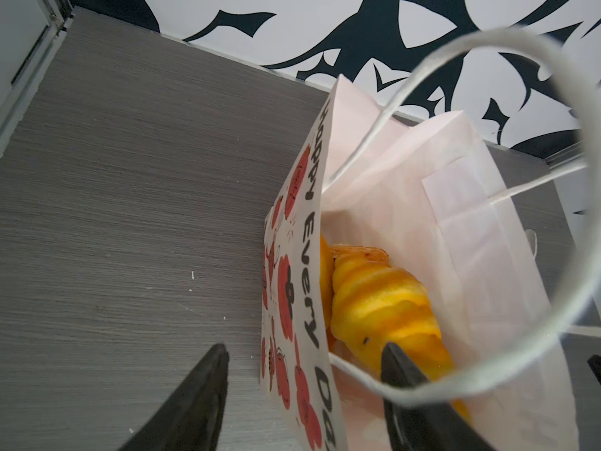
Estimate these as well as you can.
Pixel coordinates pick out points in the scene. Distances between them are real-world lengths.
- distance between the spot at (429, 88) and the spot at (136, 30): 0.576 metres
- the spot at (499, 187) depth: 0.185 metres
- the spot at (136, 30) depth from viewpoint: 0.418 metres
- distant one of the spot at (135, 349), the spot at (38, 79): the spot at (38, 79)
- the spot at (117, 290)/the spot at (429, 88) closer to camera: the spot at (117, 290)
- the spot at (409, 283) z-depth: 0.197 metres
